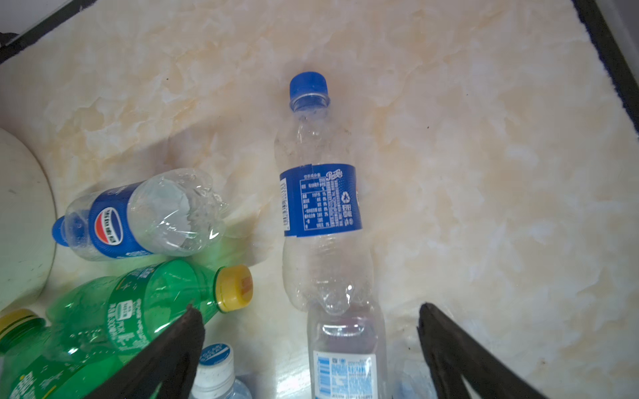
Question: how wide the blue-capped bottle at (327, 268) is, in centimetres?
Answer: 5 centimetres.

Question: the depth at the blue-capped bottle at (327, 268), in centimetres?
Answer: 14 centimetres.

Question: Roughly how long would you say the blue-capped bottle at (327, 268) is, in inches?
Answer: 6 inches.

